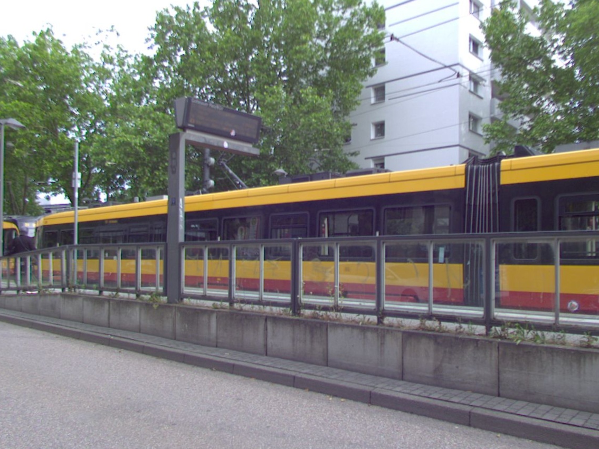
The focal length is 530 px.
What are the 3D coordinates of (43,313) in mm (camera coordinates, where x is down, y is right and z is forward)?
(1813, -5385, 11098)

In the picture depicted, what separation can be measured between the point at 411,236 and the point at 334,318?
1.34m

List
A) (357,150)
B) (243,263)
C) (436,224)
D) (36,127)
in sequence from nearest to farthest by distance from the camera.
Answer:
(436,224) → (243,263) → (36,127) → (357,150)

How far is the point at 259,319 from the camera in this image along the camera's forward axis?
6.61 metres

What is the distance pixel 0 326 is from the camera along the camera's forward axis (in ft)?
36.1

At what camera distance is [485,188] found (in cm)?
1093

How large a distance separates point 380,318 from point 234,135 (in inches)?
179

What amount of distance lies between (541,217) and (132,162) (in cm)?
2546

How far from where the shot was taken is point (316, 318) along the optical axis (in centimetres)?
610

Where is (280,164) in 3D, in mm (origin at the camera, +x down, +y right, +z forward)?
(-3633, -1186, 33063)

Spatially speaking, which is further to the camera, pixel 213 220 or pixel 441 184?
pixel 213 220

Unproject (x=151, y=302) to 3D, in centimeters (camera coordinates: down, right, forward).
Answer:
(122, -239, 849)

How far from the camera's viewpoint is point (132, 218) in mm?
20100

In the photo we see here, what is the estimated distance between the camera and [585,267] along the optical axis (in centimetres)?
947

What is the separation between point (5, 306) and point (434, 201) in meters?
10.3

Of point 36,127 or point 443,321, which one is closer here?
point 443,321

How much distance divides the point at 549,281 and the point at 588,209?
277cm

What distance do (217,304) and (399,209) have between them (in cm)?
564

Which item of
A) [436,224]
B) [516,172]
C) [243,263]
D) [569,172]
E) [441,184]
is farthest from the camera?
[243,263]

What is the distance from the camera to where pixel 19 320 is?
10640mm

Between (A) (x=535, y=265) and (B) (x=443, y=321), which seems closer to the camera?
(B) (x=443, y=321)

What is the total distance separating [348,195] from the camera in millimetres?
13229

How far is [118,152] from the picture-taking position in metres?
32.4
